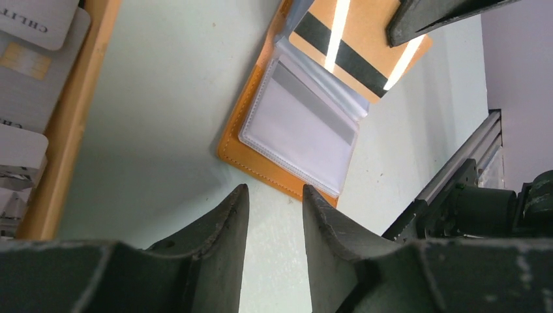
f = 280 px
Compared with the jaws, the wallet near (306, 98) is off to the right.
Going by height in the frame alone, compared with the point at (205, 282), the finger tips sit higher.
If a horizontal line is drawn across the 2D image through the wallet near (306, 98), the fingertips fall below it.
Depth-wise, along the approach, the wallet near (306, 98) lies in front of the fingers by 6.0 centimeters.
